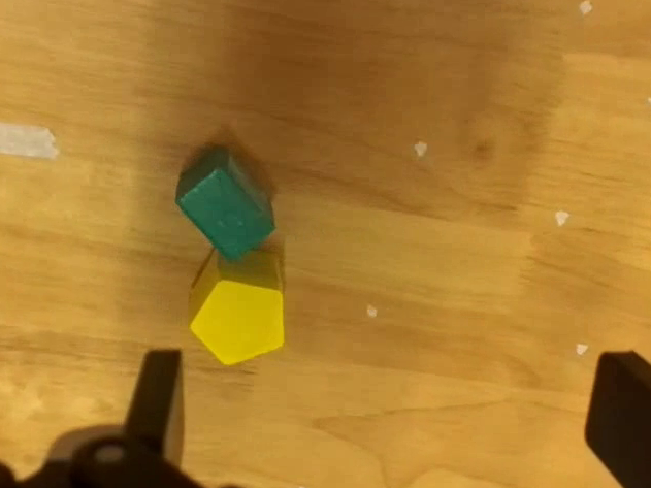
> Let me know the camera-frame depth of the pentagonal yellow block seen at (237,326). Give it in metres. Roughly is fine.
0.30 metres
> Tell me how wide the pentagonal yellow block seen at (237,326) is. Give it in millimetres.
37 millimetres
